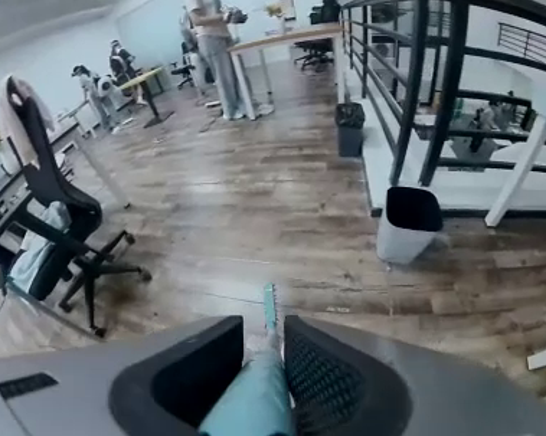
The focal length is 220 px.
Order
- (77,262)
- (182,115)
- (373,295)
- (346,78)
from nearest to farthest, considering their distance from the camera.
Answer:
(373,295) < (77,262) < (346,78) < (182,115)

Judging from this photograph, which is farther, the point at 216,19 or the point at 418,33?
the point at 216,19

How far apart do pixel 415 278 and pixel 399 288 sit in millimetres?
91

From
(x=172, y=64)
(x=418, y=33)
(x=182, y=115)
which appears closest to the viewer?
(x=418, y=33)

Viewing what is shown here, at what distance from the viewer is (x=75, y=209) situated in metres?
0.829

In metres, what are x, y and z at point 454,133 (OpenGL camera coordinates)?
(0.807, 0.370, -0.766)

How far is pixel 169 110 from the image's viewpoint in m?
3.365

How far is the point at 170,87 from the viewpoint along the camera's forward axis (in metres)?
4.972

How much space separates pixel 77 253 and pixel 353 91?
2.596 metres

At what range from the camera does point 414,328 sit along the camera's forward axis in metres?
0.703

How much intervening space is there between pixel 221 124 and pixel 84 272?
77.17 inches

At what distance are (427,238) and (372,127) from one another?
1.106 metres

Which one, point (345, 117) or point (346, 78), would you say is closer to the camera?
point (345, 117)

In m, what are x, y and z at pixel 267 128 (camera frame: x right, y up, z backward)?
(-0.053, 0.853, -1.980)

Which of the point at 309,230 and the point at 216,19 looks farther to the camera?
the point at 216,19

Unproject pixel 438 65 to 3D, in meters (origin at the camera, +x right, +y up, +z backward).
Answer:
(4.965, 4.489, -4.733)

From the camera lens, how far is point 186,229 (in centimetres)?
128.9

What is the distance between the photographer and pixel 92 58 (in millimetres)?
3659

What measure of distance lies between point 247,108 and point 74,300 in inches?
86.85

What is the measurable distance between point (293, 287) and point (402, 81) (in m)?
1.030

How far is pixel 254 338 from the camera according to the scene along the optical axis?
80.8 centimetres

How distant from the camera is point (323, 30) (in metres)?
1.412

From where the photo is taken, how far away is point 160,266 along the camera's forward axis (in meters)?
1.131
